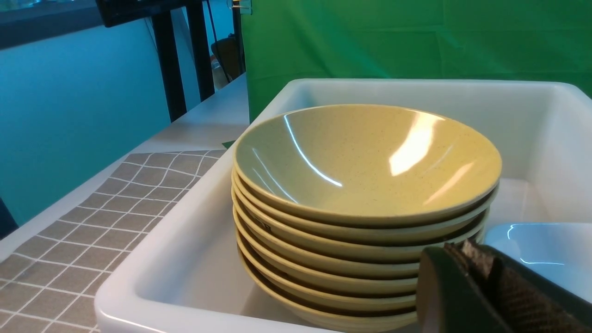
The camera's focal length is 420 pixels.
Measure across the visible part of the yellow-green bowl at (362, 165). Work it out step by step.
True size ≈ 21.6 cm
Opposite edges: (234, 162), (501, 168)
Apparent size = √((501 − 234)² + (168 − 162)²) = 267 px
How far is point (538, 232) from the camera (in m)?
0.38
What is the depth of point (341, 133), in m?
0.46
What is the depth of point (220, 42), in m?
2.62
